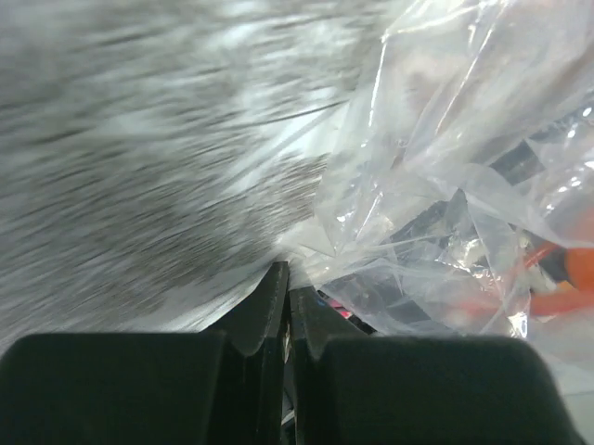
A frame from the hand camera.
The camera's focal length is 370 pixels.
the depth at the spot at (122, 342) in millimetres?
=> That's 33mm.
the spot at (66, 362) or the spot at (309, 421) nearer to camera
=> Going with the spot at (66, 362).
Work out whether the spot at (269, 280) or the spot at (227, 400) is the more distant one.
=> Farther: the spot at (269, 280)
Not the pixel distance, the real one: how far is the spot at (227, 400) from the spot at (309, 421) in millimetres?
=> Estimated: 25mm.
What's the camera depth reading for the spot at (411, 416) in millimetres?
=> Depth: 29mm.
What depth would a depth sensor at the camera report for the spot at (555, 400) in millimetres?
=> 31mm from the camera.
